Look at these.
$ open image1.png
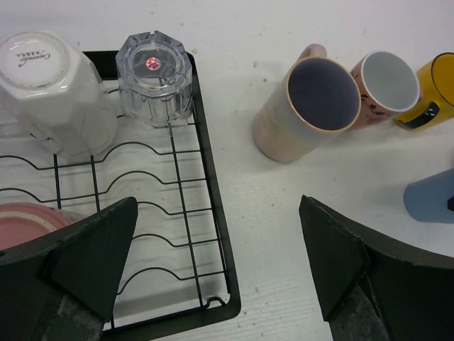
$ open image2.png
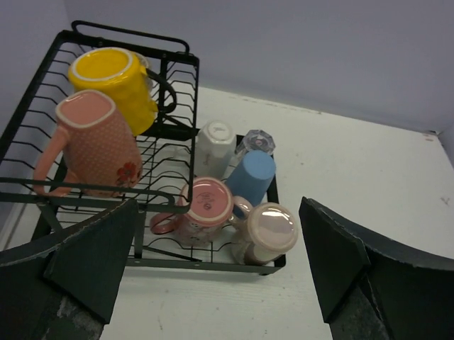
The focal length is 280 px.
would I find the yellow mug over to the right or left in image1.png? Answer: right
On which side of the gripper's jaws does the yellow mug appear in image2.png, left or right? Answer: left
